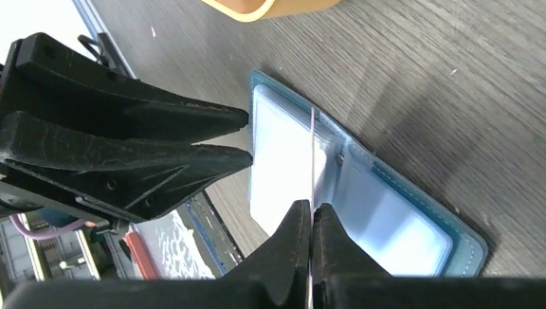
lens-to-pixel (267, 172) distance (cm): 23.6
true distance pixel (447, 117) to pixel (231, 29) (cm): 16.5
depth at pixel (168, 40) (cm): 37.7
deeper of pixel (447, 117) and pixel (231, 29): pixel (231, 29)
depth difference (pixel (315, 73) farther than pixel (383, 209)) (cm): 3.1
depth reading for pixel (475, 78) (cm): 12.4
